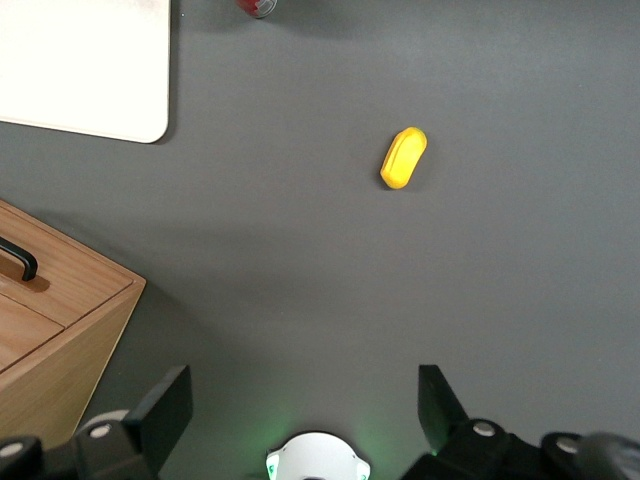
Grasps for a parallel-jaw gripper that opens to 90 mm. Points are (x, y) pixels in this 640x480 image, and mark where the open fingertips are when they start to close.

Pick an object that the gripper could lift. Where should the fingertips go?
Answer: [[381, 147], [418, 165]]

